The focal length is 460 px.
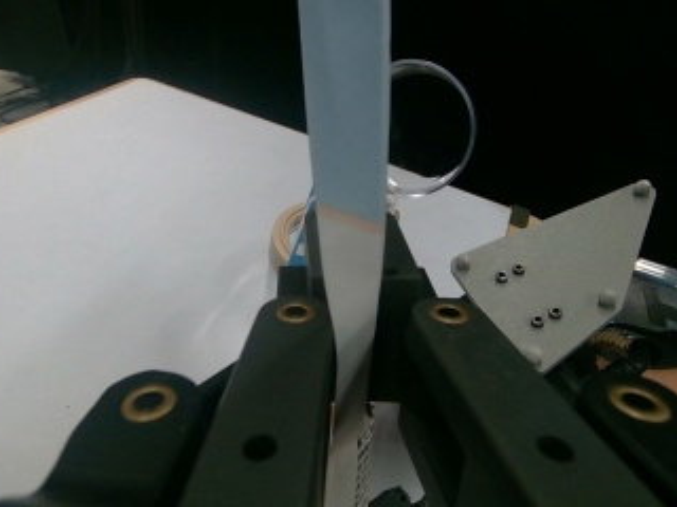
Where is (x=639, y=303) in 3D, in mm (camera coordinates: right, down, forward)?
(917, 152, 1439)

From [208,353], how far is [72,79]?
1846 millimetres

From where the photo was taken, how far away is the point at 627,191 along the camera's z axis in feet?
0.568

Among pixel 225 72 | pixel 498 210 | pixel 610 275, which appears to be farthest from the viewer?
pixel 225 72

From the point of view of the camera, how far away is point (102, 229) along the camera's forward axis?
37.2 cm

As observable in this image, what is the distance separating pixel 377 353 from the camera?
89 millimetres

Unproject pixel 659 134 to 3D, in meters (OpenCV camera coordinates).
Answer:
(0.751, -0.281, 1.110)

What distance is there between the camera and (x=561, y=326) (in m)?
0.156

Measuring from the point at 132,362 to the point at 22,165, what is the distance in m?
0.261

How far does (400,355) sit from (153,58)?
1724 millimetres

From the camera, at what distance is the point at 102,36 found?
152.2cm

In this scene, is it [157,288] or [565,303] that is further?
[157,288]

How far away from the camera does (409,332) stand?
7.8 cm

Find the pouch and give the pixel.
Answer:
(345, 106)

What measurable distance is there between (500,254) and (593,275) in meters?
0.031

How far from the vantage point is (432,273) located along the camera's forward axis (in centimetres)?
40.8

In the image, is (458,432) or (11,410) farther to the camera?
(11,410)

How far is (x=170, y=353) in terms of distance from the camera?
29.6cm
